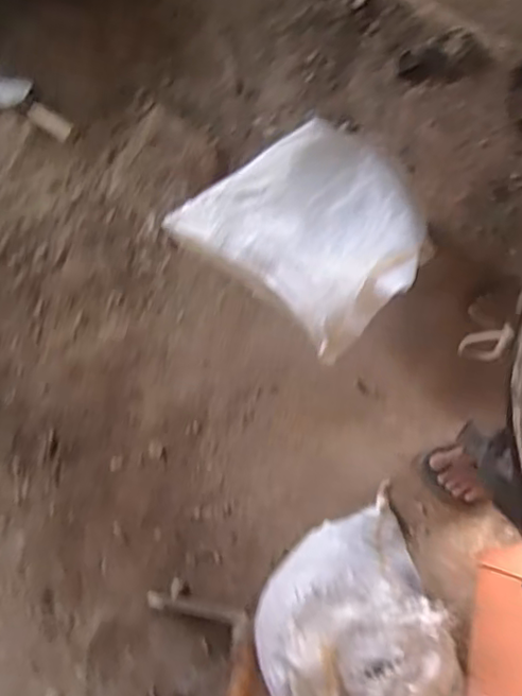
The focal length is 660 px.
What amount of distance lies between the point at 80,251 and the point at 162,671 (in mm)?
844

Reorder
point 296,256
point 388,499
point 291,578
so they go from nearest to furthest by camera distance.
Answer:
1. point 296,256
2. point 291,578
3. point 388,499

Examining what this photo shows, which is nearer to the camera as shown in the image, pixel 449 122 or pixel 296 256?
pixel 296 256

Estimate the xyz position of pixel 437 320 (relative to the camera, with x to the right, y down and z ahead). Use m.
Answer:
(0.364, -0.060, 1.348)

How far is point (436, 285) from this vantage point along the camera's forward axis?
1.35 meters

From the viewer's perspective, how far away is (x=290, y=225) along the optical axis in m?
1.04

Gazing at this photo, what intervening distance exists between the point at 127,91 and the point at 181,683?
1.22m

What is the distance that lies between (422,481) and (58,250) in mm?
908

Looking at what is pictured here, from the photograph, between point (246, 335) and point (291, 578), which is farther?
point (246, 335)

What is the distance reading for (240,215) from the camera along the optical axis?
1.04 m

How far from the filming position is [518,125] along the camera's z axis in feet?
4.25

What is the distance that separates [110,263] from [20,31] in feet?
1.92

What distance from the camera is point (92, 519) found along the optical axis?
54.38 inches

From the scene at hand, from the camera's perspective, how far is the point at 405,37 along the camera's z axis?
4.436 feet

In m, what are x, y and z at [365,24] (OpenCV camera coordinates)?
(0.226, -0.698, 1.339)

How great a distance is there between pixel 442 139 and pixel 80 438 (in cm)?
96.9

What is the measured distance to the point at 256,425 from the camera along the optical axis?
1368mm

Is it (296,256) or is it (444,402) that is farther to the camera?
(444,402)

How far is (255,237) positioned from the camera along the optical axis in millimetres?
1036

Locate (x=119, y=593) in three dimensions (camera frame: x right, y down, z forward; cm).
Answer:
(-26.3, 45.3, 136.3)

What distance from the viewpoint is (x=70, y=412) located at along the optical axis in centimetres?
142.1

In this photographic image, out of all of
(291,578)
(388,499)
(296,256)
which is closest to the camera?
(296,256)

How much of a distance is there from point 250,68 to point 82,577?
1108mm
